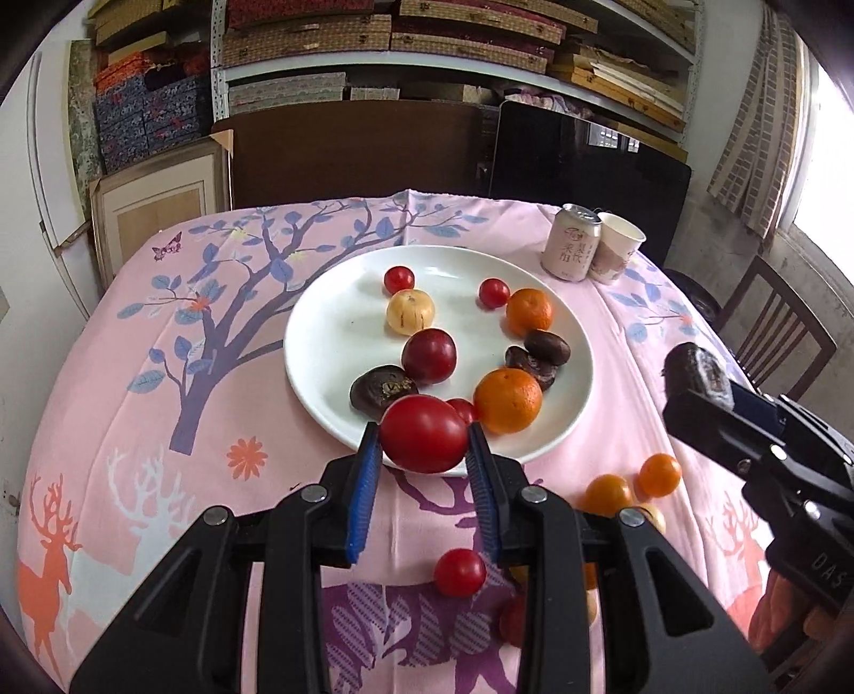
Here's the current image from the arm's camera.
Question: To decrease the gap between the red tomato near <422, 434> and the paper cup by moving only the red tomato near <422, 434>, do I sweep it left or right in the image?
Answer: right

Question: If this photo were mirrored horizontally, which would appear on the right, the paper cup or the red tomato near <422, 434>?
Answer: the red tomato

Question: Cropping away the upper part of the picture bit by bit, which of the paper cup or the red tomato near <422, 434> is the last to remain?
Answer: the red tomato

